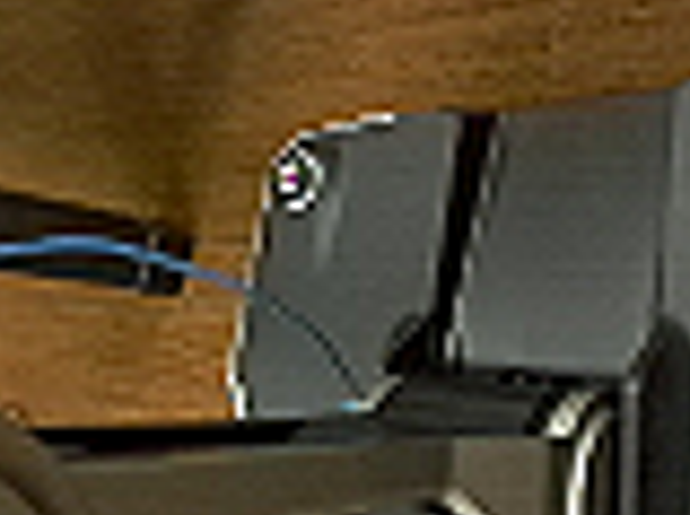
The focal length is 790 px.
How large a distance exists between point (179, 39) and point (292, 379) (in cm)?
89.2

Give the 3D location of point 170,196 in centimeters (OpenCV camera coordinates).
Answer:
(-27.9, -10.1, 139.0)

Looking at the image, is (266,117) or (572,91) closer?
(572,91)

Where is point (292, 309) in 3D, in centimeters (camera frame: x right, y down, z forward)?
(-4.1, 4.5, 68.9)

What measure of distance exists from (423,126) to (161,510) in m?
0.482

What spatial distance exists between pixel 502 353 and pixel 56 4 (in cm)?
139.9

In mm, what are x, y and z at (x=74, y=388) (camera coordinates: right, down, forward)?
(-454, 228, 1462)

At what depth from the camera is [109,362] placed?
4.648 ft

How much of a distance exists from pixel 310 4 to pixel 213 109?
238 mm

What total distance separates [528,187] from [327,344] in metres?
0.211

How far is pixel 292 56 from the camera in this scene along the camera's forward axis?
1227mm

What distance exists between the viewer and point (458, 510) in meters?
0.393

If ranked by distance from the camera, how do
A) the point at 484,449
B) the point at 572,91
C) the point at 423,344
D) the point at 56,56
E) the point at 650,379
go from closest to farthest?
the point at 484,449 → the point at 650,379 → the point at 423,344 → the point at 572,91 → the point at 56,56

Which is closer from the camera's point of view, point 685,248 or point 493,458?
point 493,458

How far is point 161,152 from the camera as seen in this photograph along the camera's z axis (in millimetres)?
1421

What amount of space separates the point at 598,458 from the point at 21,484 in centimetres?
31.6

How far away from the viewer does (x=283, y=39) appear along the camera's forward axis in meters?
1.248

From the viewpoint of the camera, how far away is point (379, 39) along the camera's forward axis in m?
1.115

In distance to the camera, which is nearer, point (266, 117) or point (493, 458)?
point (493, 458)

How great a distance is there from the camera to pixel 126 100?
152.0 cm

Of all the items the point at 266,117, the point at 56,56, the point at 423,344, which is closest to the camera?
the point at 423,344

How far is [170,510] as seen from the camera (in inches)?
10.89

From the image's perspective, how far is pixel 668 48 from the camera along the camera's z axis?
2.674 ft
